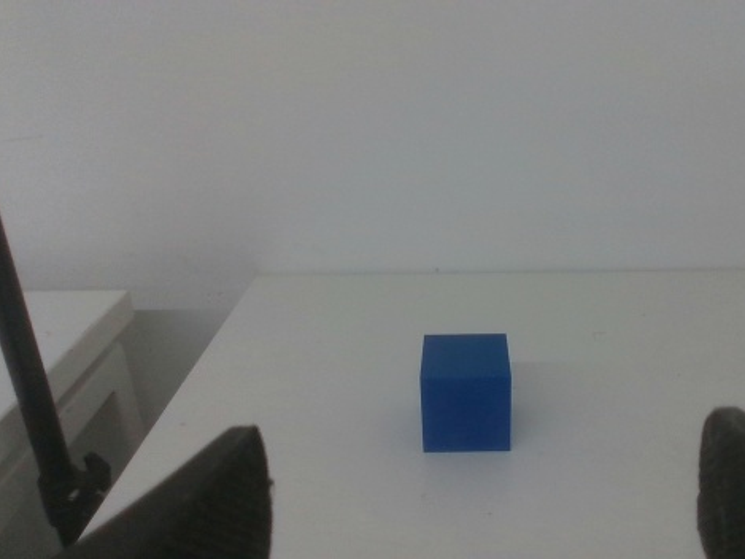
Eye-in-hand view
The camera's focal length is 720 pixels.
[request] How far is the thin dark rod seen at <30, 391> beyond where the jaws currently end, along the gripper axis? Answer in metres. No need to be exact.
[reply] 0.30 m
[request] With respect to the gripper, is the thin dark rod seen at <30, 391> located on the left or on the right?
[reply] left
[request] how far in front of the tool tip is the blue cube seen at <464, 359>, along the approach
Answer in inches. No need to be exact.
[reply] 11 in
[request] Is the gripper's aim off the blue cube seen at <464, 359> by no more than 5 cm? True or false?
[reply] false
